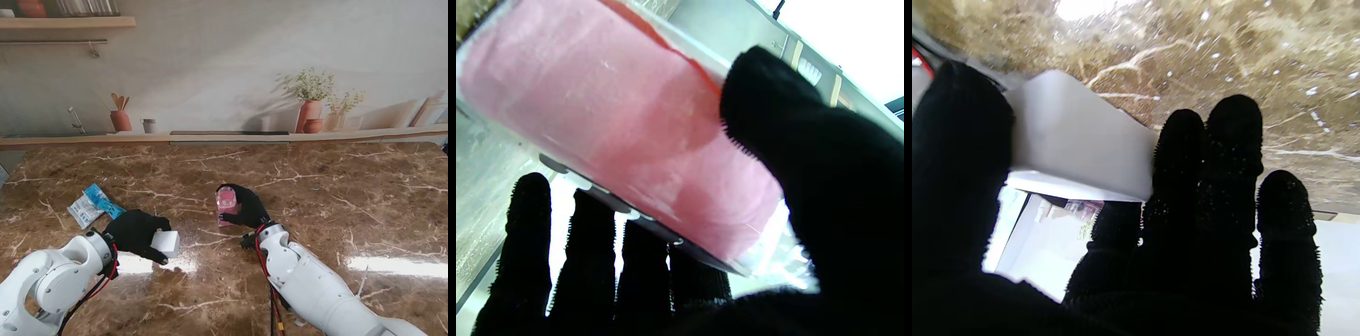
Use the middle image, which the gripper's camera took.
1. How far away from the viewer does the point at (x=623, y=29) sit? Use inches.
2.8 in
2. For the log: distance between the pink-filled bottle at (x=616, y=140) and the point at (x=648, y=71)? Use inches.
0.9 in
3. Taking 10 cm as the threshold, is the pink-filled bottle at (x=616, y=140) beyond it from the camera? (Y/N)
N
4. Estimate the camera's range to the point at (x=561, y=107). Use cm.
6.8 cm
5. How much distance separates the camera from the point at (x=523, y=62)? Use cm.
6.4 cm
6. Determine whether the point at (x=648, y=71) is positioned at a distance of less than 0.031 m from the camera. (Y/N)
N
